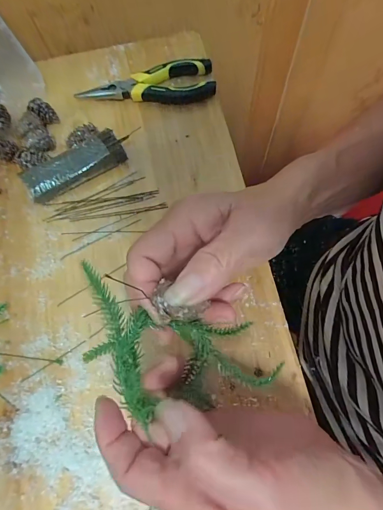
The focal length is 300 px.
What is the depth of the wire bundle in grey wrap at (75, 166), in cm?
31.6
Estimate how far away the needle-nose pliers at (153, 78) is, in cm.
35.2
